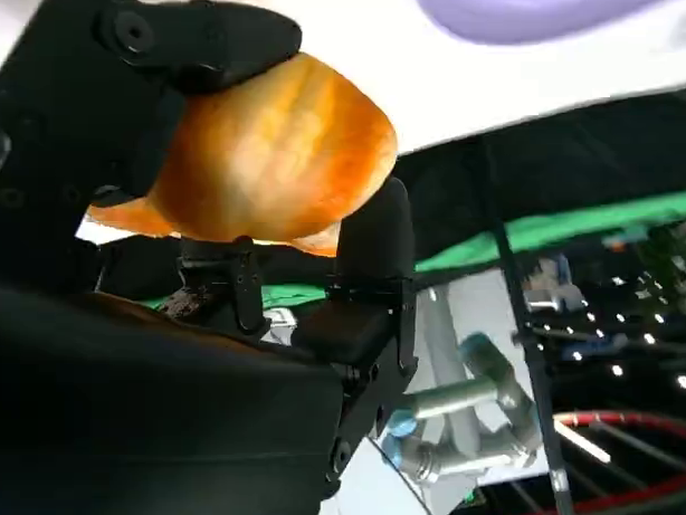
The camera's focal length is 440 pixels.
Tell me by how much point x=680, y=365 is farther from the camera than point x=510, y=196. Give it in metres.
3.45 metres

Not the pixel distance, the real one: how far is point x=659, y=385 from point x=504, y=163 (metres)?
4.82 metres

Which is farther away in this picture, point x=504, y=163 or point x=559, y=382?
Point x=559, y=382

In this picture, how far from the camera is point x=659, y=385 (metres)?
4.32 metres

Kindly provide the distance between point x=559, y=382 and point x=573, y=464. Give it in metres.
1.11 metres

Determine the distance from point x=510, y=196 to point x=653, y=420. Give it in metres.
4.88 metres

How far does the camera sit from point x=573, y=464 (metres)?
4.33 metres

From the camera, how far is point x=653, y=420 (metres)?
4.32 metres

